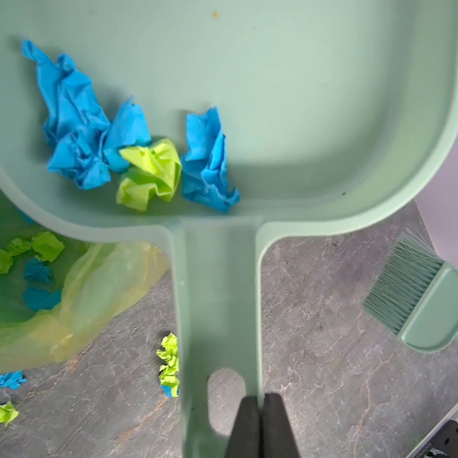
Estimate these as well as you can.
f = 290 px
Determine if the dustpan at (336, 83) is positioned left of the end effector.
no
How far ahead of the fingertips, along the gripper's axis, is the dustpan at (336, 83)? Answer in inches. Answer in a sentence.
Depth-wise, along the approach, the dustpan at (336, 83) lies in front of the fingers by 2.8 in.
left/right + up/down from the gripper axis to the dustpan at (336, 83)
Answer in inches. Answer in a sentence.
To center the dustpan at (336, 83) on the tool axis, the gripper moves 1.4 in to the right and 3.6 in up.
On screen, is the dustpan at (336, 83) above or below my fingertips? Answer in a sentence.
The dustpan at (336, 83) appears above the fingertips in the image.
